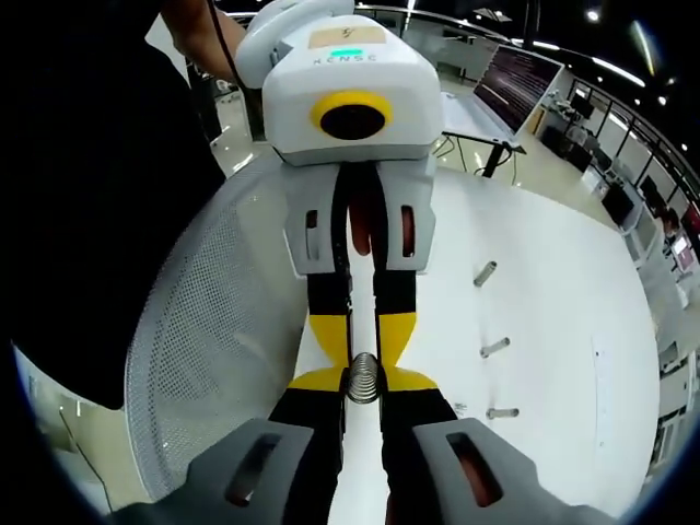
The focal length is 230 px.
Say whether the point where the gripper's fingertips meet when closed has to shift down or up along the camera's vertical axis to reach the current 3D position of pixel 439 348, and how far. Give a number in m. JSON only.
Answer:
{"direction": "down", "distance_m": 0.048}

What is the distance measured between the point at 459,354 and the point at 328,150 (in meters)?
0.30

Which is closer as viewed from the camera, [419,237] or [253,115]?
[419,237]

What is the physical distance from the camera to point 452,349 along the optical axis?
0.28 metres

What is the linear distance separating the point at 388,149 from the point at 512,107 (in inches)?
20.65

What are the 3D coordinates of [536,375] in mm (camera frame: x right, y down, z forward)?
(279, 171, 253)

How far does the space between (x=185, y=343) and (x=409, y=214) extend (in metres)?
0.25

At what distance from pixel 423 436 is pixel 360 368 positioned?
70 mm

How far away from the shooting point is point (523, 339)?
0.29 meters

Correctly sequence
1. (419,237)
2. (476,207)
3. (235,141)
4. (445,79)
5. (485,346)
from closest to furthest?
1. (419,237)
2. (485,346)
3. (476,207)
4. (235,141)
5. (445,79)

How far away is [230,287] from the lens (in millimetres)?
251

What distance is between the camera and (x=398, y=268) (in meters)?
0.12

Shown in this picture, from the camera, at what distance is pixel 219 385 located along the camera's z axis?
22.0cm

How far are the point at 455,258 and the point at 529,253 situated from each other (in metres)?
0.20

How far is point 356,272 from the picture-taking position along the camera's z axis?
1.137ft

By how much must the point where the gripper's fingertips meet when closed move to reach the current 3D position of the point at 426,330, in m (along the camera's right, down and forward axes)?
(0.088, 0.026, 0.174)

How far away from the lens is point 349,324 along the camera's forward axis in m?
0.13

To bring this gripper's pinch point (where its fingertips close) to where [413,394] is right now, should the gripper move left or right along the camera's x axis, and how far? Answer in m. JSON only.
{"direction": "right", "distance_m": 0.017}

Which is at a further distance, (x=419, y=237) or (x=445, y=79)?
(x=445, y=79)

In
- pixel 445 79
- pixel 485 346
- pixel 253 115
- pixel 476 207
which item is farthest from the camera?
pixel 445 79

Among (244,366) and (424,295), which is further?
(424,295)

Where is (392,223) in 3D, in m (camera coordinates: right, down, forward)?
(0.017, -0.022, 0.115)

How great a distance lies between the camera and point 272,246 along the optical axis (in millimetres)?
306

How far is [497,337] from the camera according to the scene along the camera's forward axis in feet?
0.96

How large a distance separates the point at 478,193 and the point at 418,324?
373 mm

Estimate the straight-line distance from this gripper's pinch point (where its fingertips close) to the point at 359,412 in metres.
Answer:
0.16

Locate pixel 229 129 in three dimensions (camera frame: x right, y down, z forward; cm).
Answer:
(-176.5, -187.0, 237.8)
